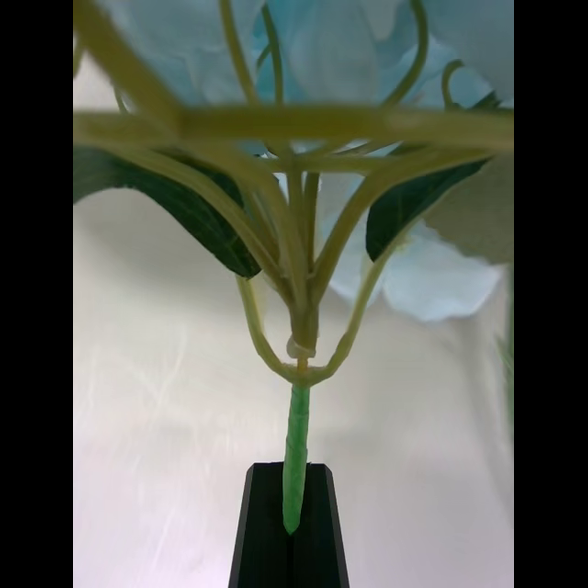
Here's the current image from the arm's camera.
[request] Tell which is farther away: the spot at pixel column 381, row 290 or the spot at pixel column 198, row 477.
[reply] spot at pixel column 198, row 477
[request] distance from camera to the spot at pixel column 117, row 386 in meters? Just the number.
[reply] 0.158
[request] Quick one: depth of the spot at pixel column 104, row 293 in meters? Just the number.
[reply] 0.148
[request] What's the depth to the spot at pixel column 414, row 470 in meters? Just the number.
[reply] 0.159
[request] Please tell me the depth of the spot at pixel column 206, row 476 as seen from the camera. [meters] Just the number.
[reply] 0.166
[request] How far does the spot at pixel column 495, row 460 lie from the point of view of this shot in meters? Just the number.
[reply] 0.155
